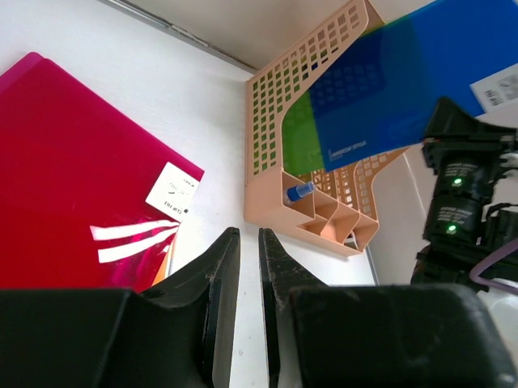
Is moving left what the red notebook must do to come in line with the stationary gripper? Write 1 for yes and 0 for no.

0

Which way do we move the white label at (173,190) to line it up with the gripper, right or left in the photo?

right

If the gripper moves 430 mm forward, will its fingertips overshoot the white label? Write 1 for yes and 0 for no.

1

